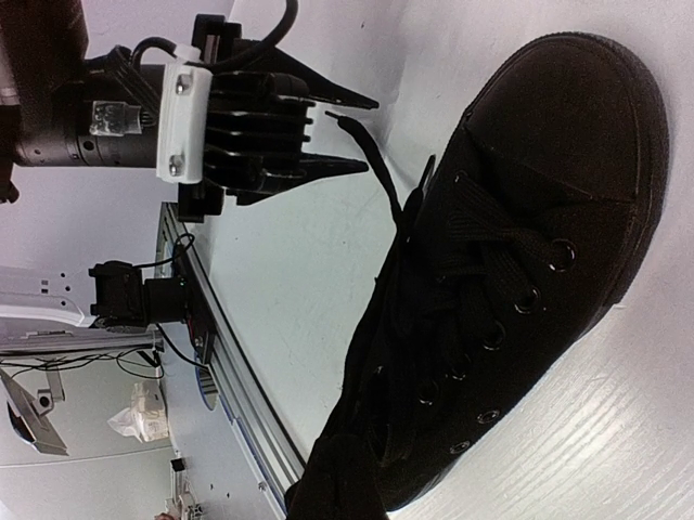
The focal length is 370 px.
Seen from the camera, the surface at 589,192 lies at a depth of 9 cm.
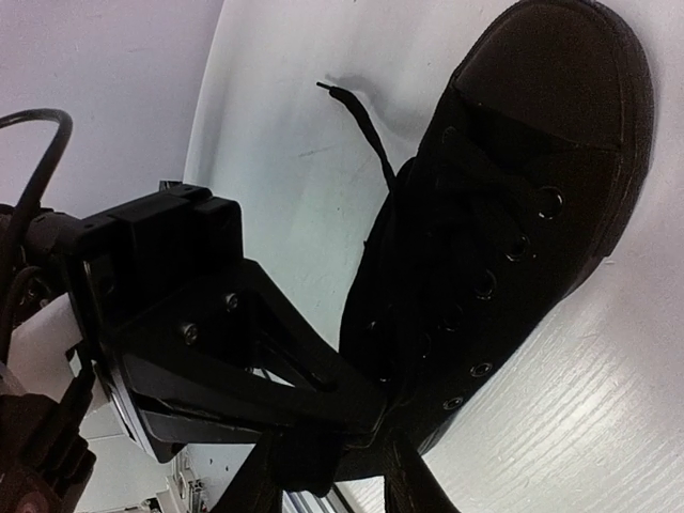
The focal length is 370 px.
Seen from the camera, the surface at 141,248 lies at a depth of 11 cm.
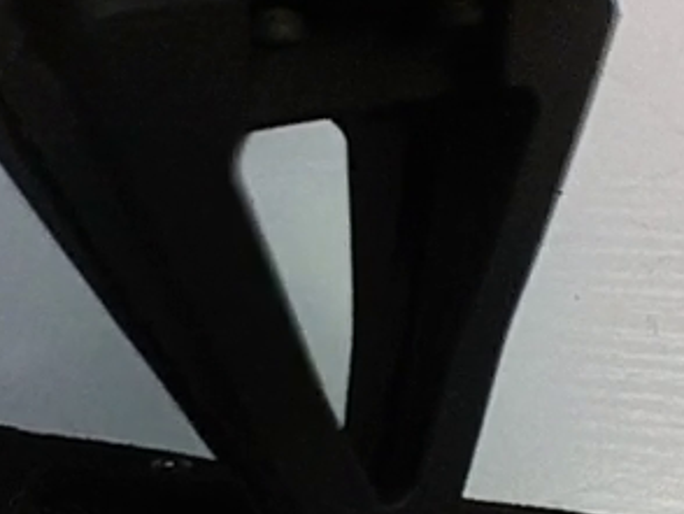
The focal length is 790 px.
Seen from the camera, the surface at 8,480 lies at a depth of 15 cm.
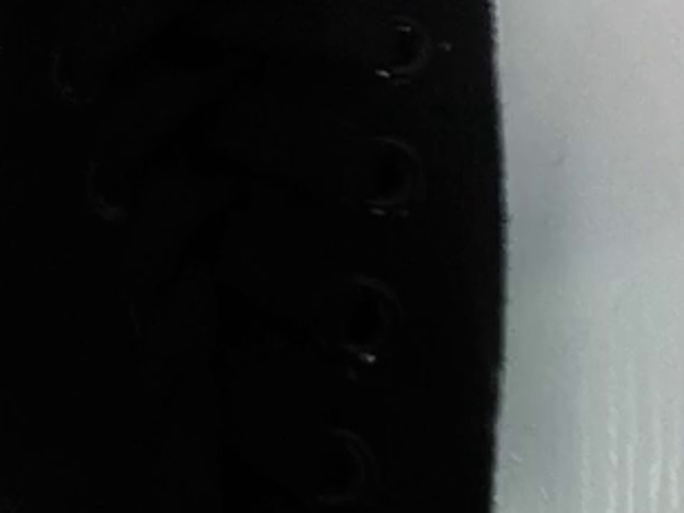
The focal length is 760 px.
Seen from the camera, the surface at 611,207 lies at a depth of 14 cm.
